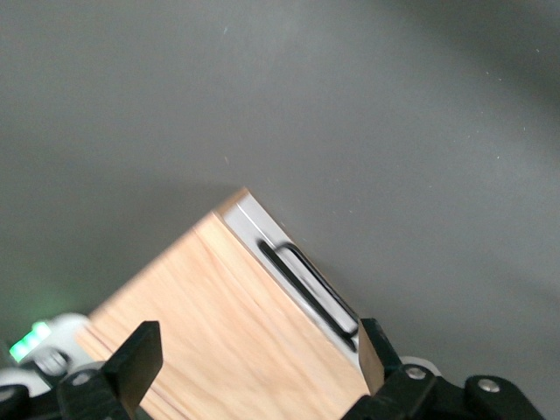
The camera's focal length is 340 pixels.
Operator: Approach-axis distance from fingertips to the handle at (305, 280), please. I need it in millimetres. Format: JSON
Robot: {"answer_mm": 289}
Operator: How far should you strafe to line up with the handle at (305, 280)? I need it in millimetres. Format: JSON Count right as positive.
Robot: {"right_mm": 41}
